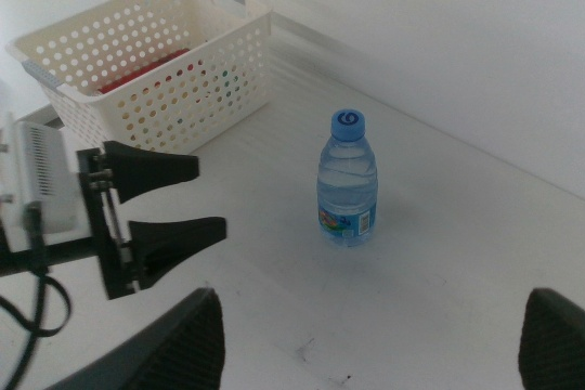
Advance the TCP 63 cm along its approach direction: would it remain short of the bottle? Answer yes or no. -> no
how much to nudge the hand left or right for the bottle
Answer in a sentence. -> I'd say 0.5 cm to the left.
